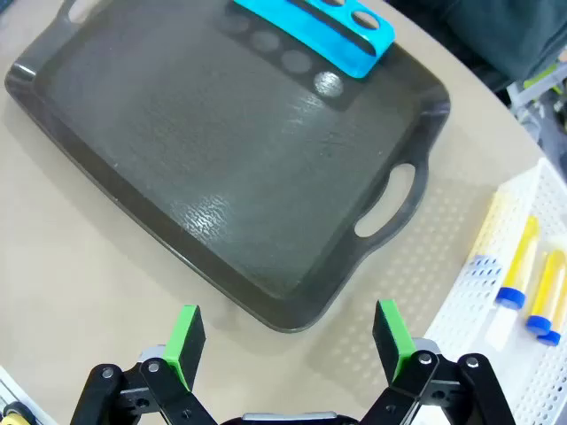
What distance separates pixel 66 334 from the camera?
224 millimetres

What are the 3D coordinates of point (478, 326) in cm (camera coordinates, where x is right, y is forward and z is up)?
(15.2, 20.9, -8.4)

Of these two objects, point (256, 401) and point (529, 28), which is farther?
point (529, 28)

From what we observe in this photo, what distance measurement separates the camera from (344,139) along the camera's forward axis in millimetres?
283

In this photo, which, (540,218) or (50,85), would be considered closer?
(50,85)

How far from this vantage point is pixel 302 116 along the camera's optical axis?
0.280 m

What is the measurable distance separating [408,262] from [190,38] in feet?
0.991

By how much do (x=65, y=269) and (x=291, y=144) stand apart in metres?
0.229

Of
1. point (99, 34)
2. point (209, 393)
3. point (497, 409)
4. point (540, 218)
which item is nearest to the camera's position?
point (497, 409)

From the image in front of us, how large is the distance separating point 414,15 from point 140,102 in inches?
16.50

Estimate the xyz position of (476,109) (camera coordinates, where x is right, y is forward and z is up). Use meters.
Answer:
(0.230, 0.323, 0.131)

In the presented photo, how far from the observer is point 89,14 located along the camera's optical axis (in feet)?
0.864

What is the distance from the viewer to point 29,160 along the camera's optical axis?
0.781 feet

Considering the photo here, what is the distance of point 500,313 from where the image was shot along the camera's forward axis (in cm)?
28.9

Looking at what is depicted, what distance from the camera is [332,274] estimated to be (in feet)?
0.822

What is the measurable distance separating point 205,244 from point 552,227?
0.383 m

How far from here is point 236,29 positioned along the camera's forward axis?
0.931 feet

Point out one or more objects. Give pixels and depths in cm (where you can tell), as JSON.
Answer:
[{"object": "tubes", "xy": [516, 266]}, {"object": "white basket", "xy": [461, 310], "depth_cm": 24.6}]
